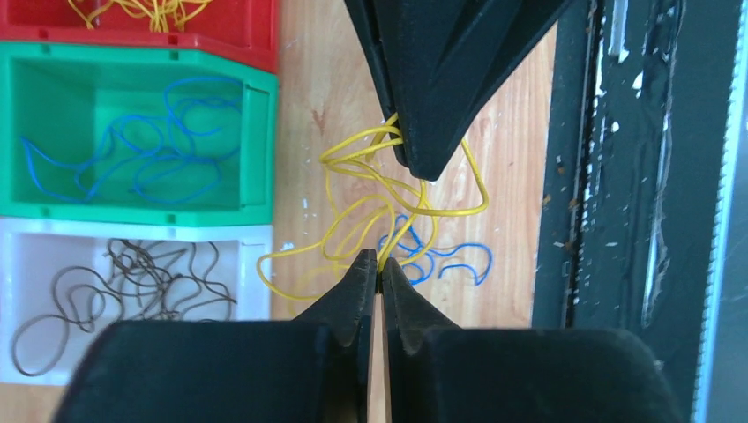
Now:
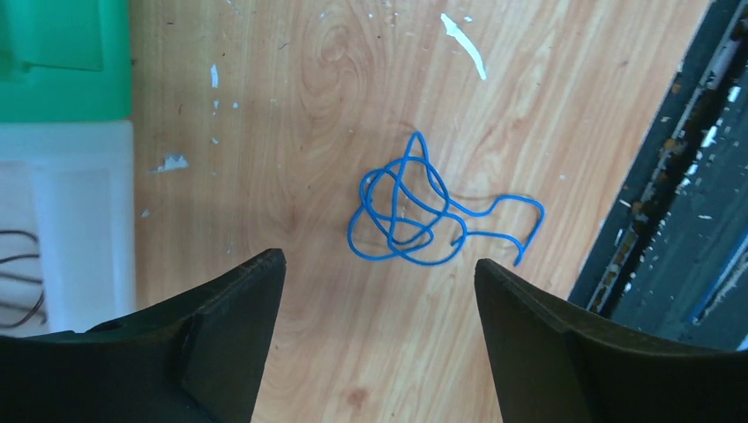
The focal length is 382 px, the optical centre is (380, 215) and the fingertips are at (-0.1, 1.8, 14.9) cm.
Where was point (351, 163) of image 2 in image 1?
[372, 235]
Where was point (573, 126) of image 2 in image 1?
[494, 200]
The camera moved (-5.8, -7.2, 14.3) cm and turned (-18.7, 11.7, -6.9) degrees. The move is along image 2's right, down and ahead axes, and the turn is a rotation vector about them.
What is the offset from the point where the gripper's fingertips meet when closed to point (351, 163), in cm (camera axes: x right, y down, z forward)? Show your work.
Match in image 1: (372, 235)
Lens distortion: small
Corrected for the turn = (372, 235) rotated by (18.7, -11.7, 6.9) degrees = (296, 100)
Shift in y = 100 − 163 = -63 px
Pixels from centre = 100 − 215 = -115 px
Depth = (focal length × move down − pixels from centre × move ahead) / shift = (382 × (-7.2) − (-115) × 14.3) / (-63) = (-2750.4 − (-1644.5)) / (-63) = -1105.9 / (-63) = 17.6 cm
Right of the camera = (x − centre x) × depth / focal length = (351 − 380) × 17.6 / 382 = -1.3 cm
Down from the camera = (y − centre y) × depth / focal length = (163 − 215) × 17.6 / 382 = -2.4 cm
Offset = (right, down, depth) − fingertips = (-1.3, -2.4, 17.6) − (-0.1, 1.8, 14.9) = (-1.2, -4.2, 2.7) cm
If I closed now, would that point be between the fingertips? no
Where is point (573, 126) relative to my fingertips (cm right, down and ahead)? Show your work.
Match in image 1: (494, 200)
Lens distortion: small
Corrected for the turn = (494, 200) rotated by (18.7, -11.7, 6.9) degrees = (426, 82)
Shift in x = 426 − 573 = -147 px
Pixels from centre = 426 − 380 = 46 px
Depth = (focal length × move right − pixels from centre × move ahead) / shift = (382 × (-5.8) − 46 × 14.3) / (-147) = (-2215.6 − 657.8) / (-147) = -2873.4 / (-147) = 19.5 cm
Right of the camera = (x − centre x) × depth / focal length = (573 − 380) × 19.5 / 382 = 9.9 cm
Down from the camera = (y − centre y) × depth / focal length = (126 − 215) × 19.5 / 382 = -4.5 cm
Offset = (right, down, depth) − fingertips = (9.9, -4.5, 19.5) − (-0.1, 1.8, 14.9) = (10.0, -6.3, 4.6) cm
If I closed now, would that point be between the fingertips? no
